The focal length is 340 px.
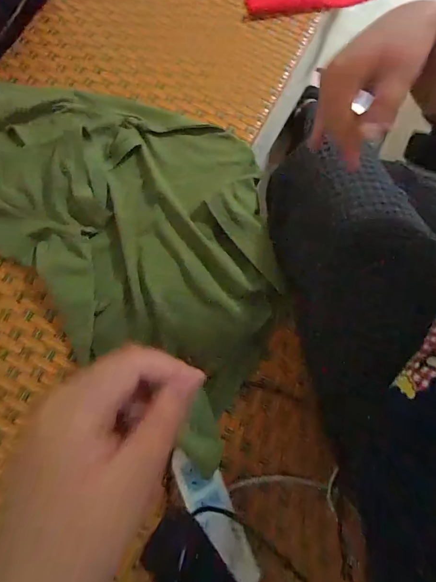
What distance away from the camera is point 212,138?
1.773 feet

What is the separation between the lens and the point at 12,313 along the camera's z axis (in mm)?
519

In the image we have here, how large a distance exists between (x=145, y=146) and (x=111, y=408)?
1.547ft

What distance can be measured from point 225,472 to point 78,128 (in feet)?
1.828

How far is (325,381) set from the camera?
532 millimetres

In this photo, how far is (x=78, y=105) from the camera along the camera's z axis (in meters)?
0.523

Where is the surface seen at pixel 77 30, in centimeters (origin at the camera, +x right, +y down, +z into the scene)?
(-26.9, -49.5, 54.3)

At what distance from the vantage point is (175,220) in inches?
20.91

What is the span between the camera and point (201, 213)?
0.535 meters

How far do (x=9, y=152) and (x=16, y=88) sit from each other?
12.8cm

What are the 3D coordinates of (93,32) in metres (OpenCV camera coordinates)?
(-0.236, -0.488, 0.542)

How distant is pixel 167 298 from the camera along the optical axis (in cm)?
53.6

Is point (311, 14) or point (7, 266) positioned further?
point (311, 14)

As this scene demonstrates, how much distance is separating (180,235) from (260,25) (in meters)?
0.449

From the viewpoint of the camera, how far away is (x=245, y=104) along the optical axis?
558mm

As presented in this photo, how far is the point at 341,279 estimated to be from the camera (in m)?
0.547

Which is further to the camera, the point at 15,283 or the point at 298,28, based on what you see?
the point at 298,28

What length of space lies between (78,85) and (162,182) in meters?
0.241

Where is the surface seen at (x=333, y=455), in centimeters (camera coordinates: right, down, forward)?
(15.1, 20.4, 51.3)

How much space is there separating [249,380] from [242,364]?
0.023 m

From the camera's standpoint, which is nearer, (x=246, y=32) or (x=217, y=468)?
(x=217, y=468)
